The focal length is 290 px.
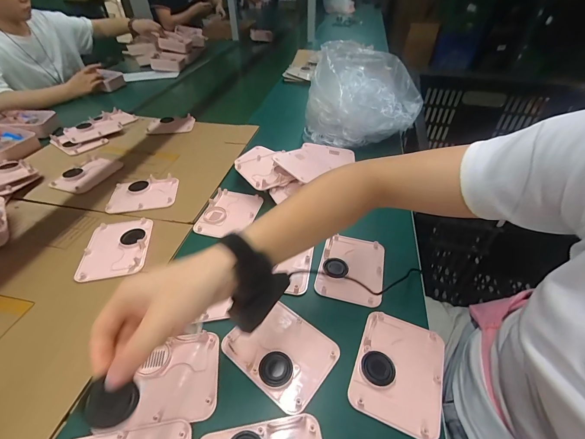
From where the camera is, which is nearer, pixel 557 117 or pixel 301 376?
pixel 557 117

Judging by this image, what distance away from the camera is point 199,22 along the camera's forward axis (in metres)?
2.190

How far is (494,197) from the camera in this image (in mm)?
252

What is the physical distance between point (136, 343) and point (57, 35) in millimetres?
1525

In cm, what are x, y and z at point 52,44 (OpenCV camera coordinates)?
(-95.7, -69.5, 115.9)

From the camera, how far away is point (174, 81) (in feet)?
3.890

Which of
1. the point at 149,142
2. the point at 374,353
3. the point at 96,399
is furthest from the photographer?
the point at 149,142

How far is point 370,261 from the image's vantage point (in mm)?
466

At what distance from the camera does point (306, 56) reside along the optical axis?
1417mm

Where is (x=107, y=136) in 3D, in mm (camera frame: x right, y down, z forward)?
(-490, -219, 770)

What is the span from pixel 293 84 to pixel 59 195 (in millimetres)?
824

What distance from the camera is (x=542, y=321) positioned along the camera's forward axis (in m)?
0.241

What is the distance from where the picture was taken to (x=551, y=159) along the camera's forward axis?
0.708ft

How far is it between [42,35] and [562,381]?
170.4 cm

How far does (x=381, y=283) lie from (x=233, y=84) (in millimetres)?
1527

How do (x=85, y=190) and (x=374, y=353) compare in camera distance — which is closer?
(x=374, y=353)

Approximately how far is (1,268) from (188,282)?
42.7 cm

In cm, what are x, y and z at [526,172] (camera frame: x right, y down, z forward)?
(18.6, -3.7, 23.1)

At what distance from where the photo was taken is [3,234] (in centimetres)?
48.1

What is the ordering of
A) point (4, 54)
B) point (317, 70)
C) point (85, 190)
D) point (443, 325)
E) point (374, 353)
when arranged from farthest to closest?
point (4, 54), point (317, 70), point (85, 190), point (443, 325), point (374, 353)

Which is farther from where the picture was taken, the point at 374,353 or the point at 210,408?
the point at 374,353

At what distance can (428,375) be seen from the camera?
1.111 feet

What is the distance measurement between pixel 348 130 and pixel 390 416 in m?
0.591
